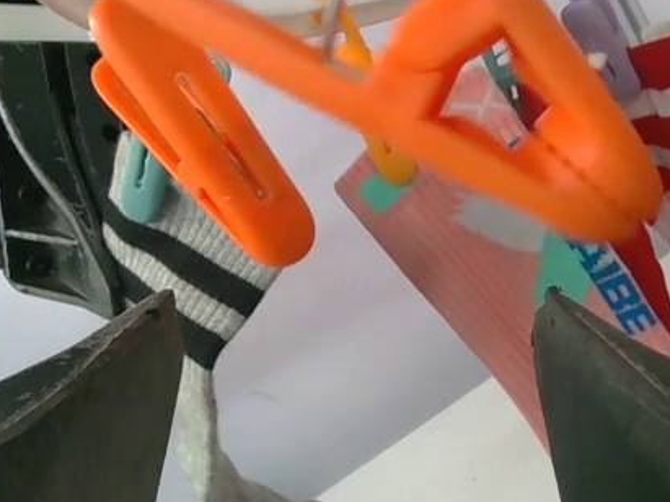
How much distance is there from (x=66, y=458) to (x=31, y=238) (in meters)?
0.222

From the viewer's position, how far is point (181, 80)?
6.65 inches

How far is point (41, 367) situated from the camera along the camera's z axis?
0.101m

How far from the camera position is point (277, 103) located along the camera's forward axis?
2.571 feet

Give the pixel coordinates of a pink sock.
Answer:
[467, 258]

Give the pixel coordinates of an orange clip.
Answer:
(454, 61)

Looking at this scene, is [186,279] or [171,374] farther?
[186,279]

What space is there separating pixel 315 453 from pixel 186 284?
26.88 inches

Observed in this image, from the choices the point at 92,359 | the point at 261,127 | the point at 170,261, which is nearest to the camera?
the point at 92,359

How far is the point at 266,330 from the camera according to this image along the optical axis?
2.805ft

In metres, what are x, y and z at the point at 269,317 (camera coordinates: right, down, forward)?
(-0.077, 0.078, 0.851)

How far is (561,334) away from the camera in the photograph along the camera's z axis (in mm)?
127

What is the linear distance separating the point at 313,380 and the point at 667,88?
0.656m

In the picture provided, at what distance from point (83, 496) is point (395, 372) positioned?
2.649 ft

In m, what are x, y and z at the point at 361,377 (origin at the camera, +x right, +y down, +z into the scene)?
(0.034, 0.157, 0.884)

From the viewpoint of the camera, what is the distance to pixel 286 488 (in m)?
0.911

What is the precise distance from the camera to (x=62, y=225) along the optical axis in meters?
0.288

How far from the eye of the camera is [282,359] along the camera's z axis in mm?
867

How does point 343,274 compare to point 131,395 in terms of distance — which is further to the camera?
point 343,274
